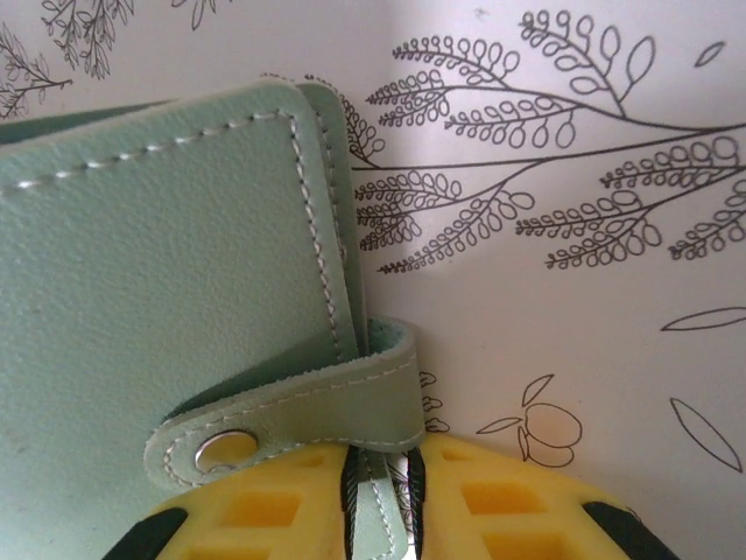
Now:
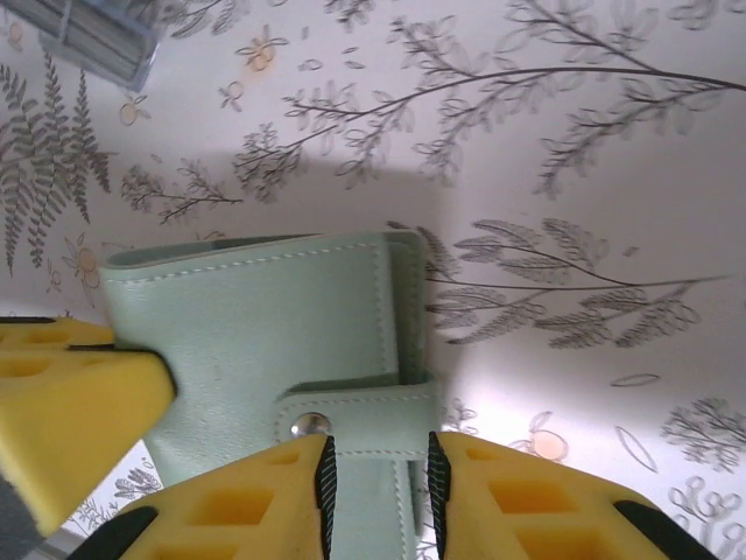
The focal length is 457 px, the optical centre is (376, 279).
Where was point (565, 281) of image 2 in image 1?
[570, 141]
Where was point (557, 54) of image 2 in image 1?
out of view
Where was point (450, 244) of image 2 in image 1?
[361, 99]
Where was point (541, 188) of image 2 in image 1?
out of view
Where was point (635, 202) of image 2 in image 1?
out of view
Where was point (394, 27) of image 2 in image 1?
out of view
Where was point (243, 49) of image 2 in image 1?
out of view
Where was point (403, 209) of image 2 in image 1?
[279, 48]
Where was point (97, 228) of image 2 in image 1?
out of view
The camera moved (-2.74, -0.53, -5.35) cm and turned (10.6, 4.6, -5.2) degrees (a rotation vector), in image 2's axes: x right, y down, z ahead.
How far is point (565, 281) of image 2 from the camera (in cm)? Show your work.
Same point in image 1: (570, 141)
Lens distortion: small
Corrected for the turn = (570, 141) rotated by (-10.6, -4.6, 5.2) degrees = (530, 247)
Parallax in x = 530 - 565 = -35 px
Pixels from centre = 530 - 376 = 154 px
Depth = (focal length * move right - pixels from centre * move ahead) / parallax = (457 * (-2.74) - 154 * (-5.35)) / (-35) = (-1252.18 - (-823.9)) / (-35) = -428.28 / (-35) = 12.2 cm
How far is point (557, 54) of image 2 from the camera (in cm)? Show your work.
Same point in image 1: out of view, so can't triangulate
Depth ≈ 11.1 cm
